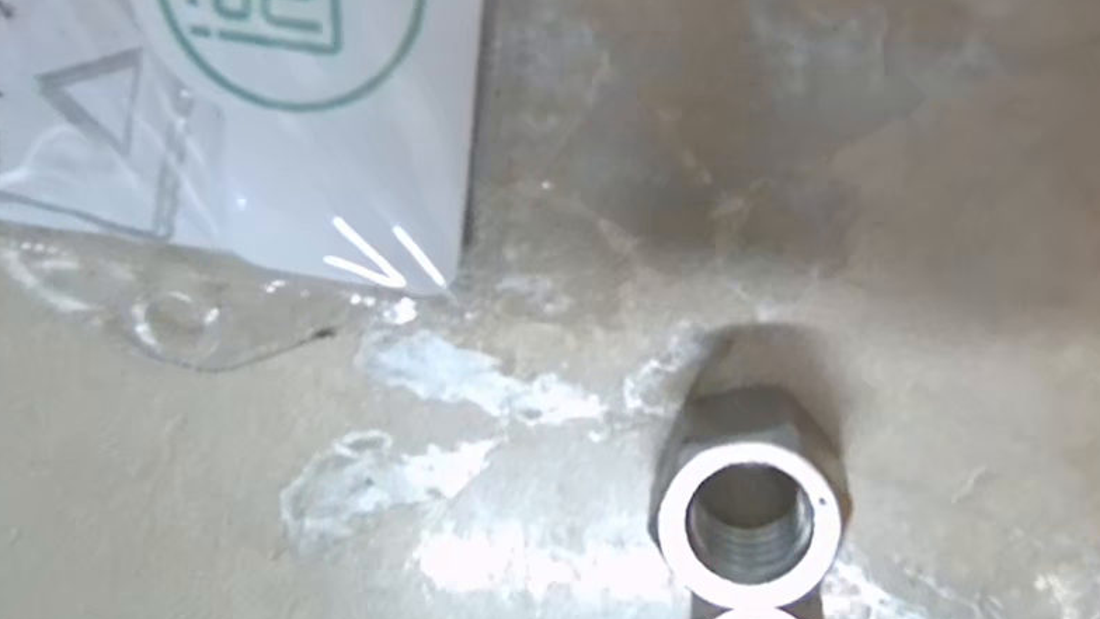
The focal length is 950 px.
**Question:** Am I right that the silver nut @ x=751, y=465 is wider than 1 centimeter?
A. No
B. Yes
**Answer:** B

